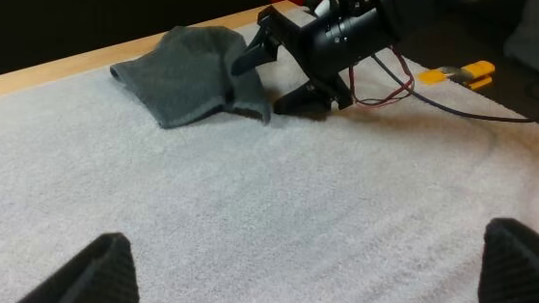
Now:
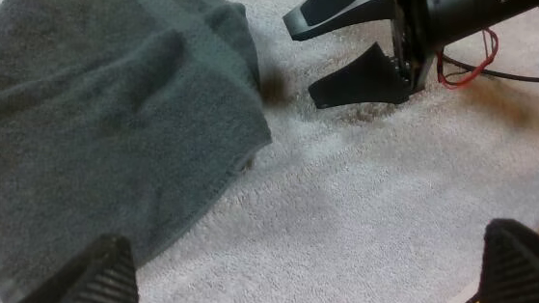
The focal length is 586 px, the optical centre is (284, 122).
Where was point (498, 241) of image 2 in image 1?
on the gripper
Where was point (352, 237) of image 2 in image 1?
out of view
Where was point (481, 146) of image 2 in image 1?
hidden
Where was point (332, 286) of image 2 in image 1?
out of view
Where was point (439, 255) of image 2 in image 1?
out of view
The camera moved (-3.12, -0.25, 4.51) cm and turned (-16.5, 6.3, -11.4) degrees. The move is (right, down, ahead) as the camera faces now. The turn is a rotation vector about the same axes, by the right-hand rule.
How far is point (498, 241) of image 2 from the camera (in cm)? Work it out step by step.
In image 1: it moves with the camera, so can't triangulate
Depth ≈ 9.2 cm
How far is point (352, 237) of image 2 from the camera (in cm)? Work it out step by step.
In image 1: out of view, so can't triangulate
Depth ≈ 42.1 cm
